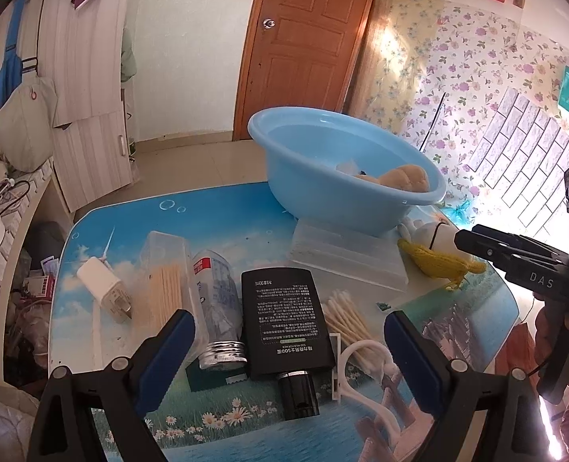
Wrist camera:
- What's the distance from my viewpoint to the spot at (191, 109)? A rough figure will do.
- Along the camera's viewing axis, the spot at (191, 109) is 1.39 m out.
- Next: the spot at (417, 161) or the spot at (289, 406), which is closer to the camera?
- The spot at (417, 161) and the spot at (289, 406) differ in depth, and the closer of them is the spot at (289, 406).
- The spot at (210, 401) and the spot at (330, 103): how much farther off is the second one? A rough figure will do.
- The front-to-back separation from the spot at (210, 401) back to the spot at (330, 103) is 1.66 m.
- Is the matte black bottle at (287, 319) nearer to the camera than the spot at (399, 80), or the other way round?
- Between the matte black bottle at (287, 319) and the spot at (399, 80), the nearer to the camera turns out to be the matte black bottle at (287, 319).
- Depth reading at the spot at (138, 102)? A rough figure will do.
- From where the picture was taken, the spot at (138, 102) is about 1.18 m away.
